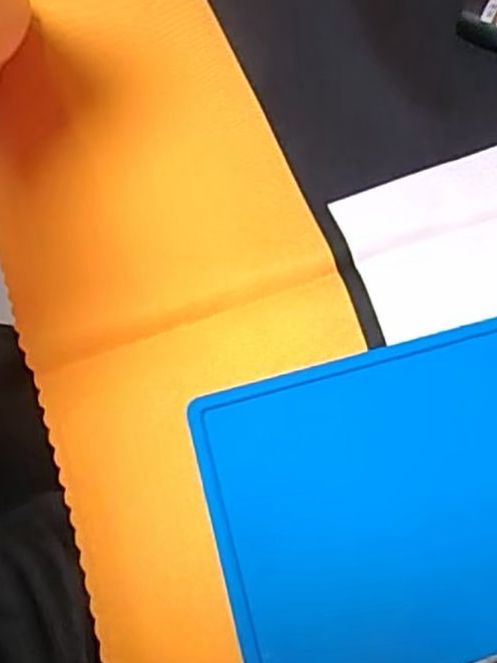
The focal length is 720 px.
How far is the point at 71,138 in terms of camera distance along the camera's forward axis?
325mm

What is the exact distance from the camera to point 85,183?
0.32 metres

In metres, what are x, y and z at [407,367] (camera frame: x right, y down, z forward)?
(0.062, 0.014, 0.275)

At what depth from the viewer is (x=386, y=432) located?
0.888ft

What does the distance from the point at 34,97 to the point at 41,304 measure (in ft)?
0.34

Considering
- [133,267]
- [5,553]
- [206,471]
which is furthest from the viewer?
[5,553]

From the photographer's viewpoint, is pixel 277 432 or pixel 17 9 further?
pixel 17 9

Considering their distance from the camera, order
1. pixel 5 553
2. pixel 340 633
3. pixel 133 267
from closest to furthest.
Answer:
pixel 340 633
pixel 133 267
pixel 5 553

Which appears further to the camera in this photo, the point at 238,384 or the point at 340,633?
the point at 238,384

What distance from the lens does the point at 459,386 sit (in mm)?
273

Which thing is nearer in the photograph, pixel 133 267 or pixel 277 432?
pixel 277 432

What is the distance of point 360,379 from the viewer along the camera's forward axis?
27.5 cm

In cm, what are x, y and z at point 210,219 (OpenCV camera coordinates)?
(-1.6, -4.8, 30.8)

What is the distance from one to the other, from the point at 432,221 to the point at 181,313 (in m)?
0.11

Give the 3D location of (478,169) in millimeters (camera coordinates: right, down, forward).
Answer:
(101, -71, 308)

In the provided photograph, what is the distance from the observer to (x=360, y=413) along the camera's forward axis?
0.897 feet

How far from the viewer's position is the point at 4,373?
1.725 ft

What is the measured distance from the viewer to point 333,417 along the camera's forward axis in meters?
0.27

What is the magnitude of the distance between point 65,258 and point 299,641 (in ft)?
0.57

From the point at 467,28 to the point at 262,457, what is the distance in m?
0.22

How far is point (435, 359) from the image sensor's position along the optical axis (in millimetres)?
275

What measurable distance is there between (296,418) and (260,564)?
0.178ft

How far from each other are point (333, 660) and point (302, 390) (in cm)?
9.4
